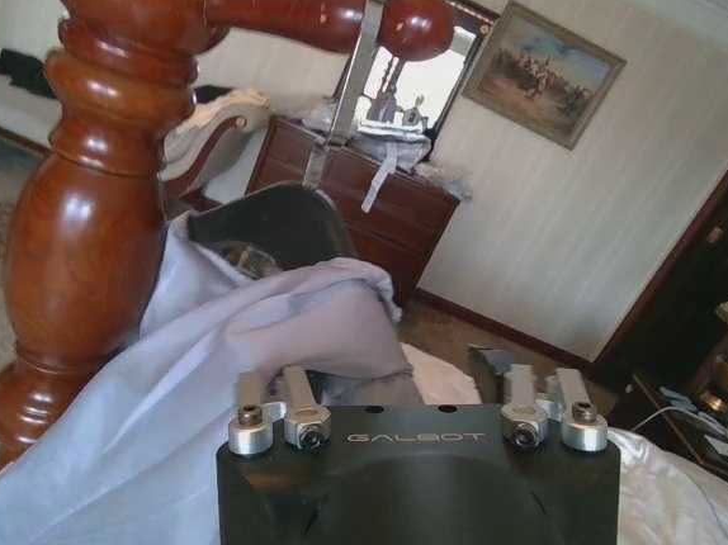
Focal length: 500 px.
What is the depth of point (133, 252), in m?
0.282
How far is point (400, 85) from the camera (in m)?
3.131
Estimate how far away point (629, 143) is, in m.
3.236
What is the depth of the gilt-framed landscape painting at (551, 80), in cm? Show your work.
Real size ≈ 81.1 cm
Opposite edges: (485, 46), (598, 105)
Apparent size = √((598 − 485)² + (105 − 46)²) = 127 px
Distance = focal length × real size ÷ apparent size = 500 × 81.1 ÷ 127 = 319.3 cm
